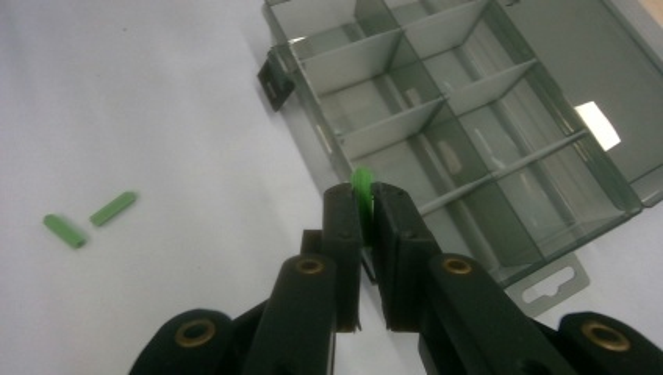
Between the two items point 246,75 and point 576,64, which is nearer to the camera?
point 246,75

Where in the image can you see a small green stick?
(360, 186)

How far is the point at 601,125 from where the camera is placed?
22.9 centimetres

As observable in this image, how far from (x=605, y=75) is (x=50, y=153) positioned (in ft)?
1.209

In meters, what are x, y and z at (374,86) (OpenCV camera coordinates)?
(0.029, -0.067, 0.225)

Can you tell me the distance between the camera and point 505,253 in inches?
7.31

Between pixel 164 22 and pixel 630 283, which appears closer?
pixel 630 283

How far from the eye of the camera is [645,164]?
220mm

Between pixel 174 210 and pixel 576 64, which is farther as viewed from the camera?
pixel 576 64

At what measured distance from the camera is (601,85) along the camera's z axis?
24.0cm

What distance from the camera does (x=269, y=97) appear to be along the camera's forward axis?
0.691ft

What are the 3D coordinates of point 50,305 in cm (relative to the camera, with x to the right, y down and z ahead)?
(-14.4, 6.1, 17.3)

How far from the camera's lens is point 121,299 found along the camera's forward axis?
0.176 metres

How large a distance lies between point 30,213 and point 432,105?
0.744ft

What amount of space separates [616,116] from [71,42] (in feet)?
1.208

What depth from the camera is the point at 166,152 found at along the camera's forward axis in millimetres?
202

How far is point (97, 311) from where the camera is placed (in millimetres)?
174
